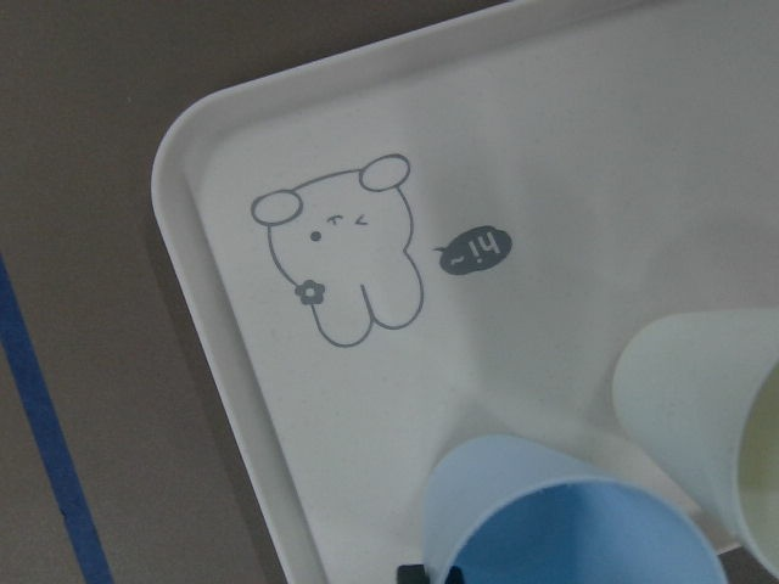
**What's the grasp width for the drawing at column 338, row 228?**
Around 49 mm.

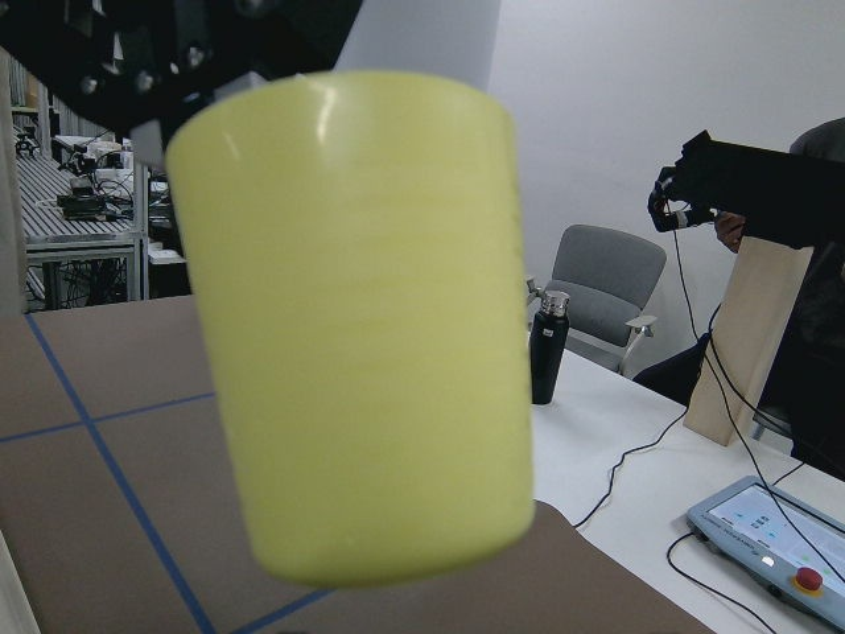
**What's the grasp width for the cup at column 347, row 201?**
Around 67 mm.

